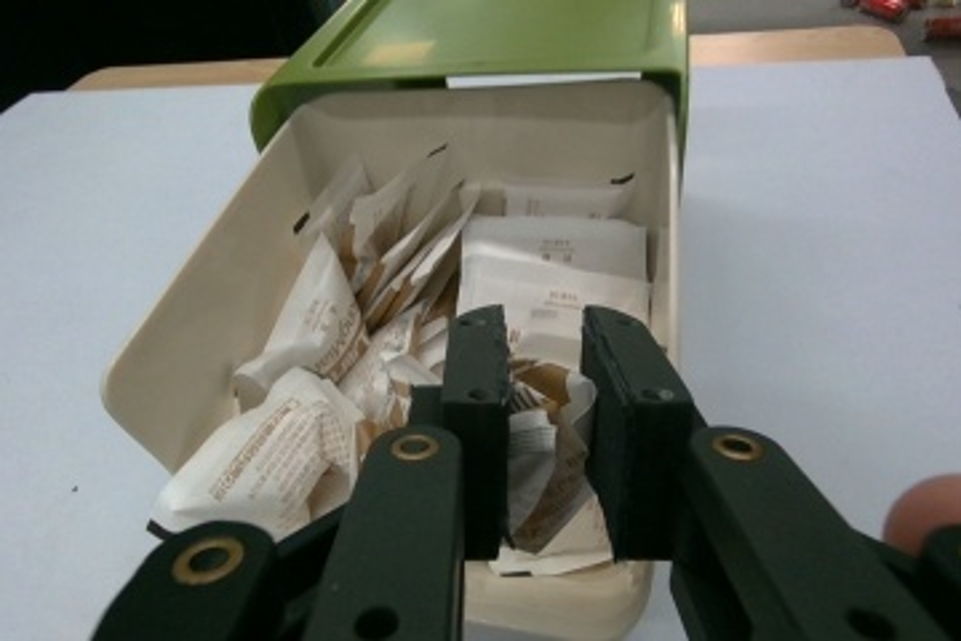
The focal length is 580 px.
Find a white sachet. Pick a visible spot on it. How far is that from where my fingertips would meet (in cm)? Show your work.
Where the fingertips would meet: at (540, 364), depth ≈ 11.2 cm
White sachet: at (318, 340), depth ≈ 19.6 cm
Ahead = object depth − fingertip depth = 19.6 − 11.2 = 8.4 cm
Right of the fingertips ≈ -6.8 cm
Down from the fingertips ≈ -0.2 cm
Straight-line distance = √(ahead² + right² + down²) = √(8.4² + (-6.8)² + (-0.2)²) = 10.8 cm
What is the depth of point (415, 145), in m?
0.217
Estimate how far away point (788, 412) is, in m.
0.230
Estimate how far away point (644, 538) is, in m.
0.080
